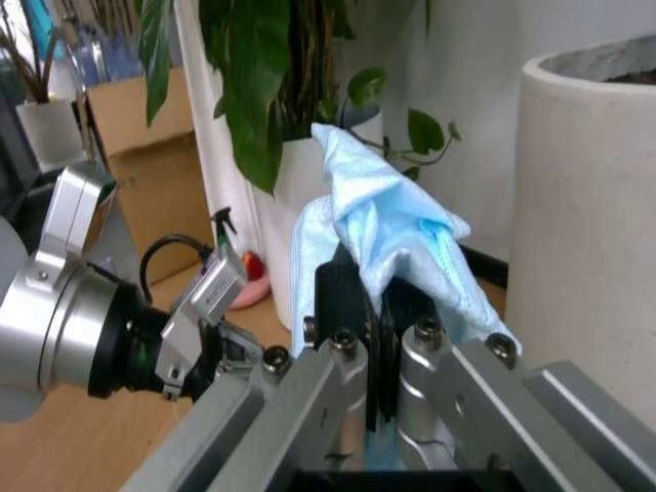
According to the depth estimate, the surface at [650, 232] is 22.7 centimetres from the camera.
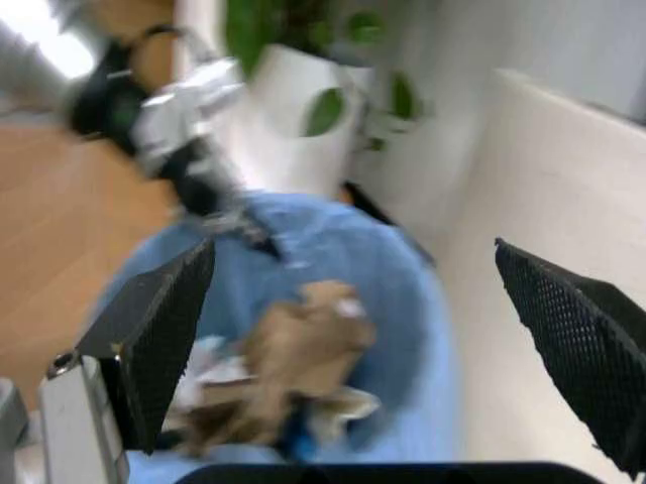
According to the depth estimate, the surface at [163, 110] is 24.5 centimetres from the camera.
